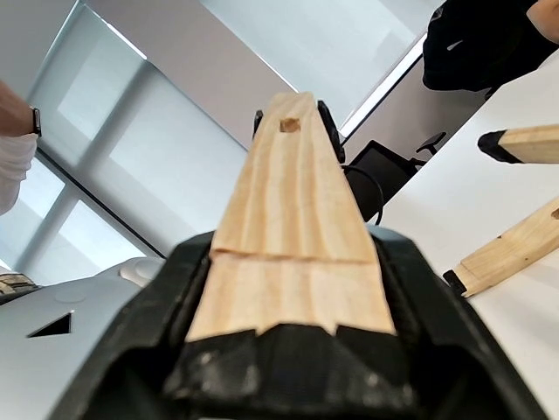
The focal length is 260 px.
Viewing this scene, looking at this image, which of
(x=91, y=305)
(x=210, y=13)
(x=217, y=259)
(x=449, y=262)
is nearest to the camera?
(x=217, y=259)

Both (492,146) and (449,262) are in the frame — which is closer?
(492,146)

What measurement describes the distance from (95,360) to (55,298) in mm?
190

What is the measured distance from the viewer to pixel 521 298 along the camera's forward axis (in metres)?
0.245

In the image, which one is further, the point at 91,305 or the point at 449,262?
the point at 449,262

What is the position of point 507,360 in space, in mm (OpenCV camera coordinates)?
(42, 26, 49)

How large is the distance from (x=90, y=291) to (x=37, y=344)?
6.1cm

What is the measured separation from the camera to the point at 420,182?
665mm

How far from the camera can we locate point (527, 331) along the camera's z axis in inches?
8.61

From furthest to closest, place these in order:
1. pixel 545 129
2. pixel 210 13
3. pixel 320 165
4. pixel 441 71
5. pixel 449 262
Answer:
pixel 210 13 → pixel 441 71 → pixel 449 262 → pixel 545 129 → pixel 320 165

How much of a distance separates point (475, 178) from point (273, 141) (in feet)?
1.666

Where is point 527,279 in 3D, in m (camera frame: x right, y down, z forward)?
(0.235, 0.055, 0.253)

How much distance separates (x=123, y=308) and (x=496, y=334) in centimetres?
30.3

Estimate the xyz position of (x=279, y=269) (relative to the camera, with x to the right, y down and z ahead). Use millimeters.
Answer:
(-1, 11, 64)

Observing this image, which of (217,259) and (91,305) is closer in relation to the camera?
(217,259)

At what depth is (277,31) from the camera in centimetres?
162.6

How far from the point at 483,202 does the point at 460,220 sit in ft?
0.127

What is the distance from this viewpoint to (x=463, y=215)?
417mm

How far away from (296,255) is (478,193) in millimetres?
480

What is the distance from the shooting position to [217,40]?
4.872ft

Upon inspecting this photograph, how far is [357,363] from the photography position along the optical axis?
0.163 feet

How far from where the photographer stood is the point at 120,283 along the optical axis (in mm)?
253

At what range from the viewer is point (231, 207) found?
0.083 m
